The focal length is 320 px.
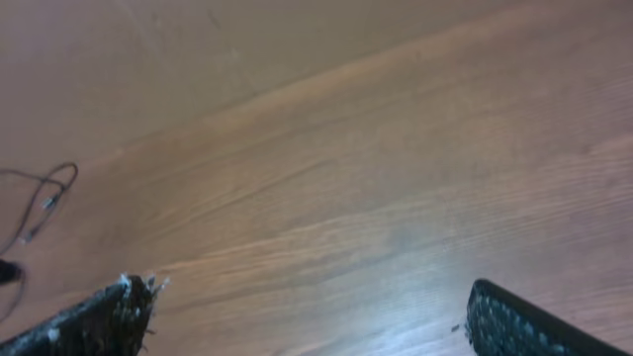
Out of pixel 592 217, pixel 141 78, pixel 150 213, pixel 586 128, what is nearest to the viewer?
pixel 592 217

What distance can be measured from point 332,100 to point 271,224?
0.284 m

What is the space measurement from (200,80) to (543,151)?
2.126 ft

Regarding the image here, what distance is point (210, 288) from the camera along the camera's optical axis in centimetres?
48.5

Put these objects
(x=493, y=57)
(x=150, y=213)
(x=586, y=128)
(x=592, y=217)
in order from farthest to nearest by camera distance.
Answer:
(x=150, y=213) > (x=493, y=57) > (x=586, y=128) > (x=592, y=217)

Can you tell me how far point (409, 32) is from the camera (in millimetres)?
667

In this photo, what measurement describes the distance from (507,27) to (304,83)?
0.410m

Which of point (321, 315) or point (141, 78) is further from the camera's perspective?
point (141, 78)

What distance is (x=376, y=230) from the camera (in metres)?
0.451

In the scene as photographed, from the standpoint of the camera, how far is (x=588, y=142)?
1.388 feet

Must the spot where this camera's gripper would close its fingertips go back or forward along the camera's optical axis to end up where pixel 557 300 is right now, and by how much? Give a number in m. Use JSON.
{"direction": "forward", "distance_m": 0.243}

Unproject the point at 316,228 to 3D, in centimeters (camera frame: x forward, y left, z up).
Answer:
(48.4, -0.4, -7.9)

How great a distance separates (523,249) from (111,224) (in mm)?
710

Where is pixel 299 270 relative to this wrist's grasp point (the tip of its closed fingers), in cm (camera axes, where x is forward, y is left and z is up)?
(36.0, 2.0, -9.8)

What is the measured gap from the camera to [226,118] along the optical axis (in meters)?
0.727

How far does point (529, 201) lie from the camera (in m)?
0.406

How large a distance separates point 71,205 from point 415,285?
0.762 m

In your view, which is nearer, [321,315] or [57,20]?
[321,315]

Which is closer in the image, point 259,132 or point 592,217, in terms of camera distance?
point 592,217

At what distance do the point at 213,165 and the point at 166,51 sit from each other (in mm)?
249

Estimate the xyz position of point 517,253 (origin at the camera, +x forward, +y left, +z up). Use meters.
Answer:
(0.375, -0.241, -0.091)

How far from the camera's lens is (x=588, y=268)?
34.5 centimetres

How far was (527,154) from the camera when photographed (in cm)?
44.3

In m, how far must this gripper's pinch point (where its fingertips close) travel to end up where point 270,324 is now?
0.370

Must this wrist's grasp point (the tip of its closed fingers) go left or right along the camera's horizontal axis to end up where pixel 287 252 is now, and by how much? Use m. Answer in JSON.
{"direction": "left", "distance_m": 0.039}

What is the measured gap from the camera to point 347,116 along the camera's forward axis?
60.3 centimetres

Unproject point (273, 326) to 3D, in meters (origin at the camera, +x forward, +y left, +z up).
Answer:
(0.420, 0.053, -0.197)
